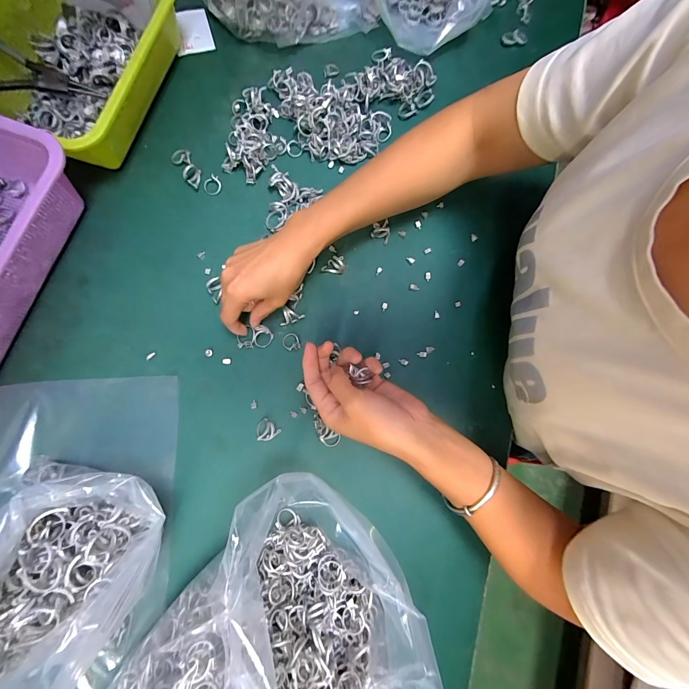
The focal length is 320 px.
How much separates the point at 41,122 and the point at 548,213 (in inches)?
22.80

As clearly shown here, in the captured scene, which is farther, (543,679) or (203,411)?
(543,679)

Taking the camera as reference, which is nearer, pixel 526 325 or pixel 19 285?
pixel 526 325

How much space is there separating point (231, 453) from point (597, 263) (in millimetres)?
364

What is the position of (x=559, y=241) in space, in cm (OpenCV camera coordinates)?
(15.9, -7.6, 23.9)

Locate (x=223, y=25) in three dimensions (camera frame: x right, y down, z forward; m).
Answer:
(-0.172, -0.452, 0.459)

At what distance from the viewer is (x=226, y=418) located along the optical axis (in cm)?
36.1

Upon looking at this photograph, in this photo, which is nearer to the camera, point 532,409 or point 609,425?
point 609,425

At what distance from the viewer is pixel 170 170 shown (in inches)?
16.43

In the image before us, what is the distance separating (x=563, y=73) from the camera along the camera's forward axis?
9.28 inches

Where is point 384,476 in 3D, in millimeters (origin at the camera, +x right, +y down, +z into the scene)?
(43, 145, 355)

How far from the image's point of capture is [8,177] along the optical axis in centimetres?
40.0

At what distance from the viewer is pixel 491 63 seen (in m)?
0.45

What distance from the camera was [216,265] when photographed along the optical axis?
0.39m

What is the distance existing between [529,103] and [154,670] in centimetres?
56.8

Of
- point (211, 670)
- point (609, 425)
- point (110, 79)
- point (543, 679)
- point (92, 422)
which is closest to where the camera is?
point (609, 425)

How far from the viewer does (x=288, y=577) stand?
0.31m

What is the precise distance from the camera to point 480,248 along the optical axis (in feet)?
1.31

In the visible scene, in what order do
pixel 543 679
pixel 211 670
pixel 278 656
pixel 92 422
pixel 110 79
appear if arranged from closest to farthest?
pixel 211 670 → pixel 278 656 → pixel 92 422 → pixel 110 79 → pixel 543 679

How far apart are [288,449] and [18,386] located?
0.31 m

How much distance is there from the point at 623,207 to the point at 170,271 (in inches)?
16.94

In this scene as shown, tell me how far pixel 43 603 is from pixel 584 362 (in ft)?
1.41

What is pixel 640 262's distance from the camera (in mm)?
187
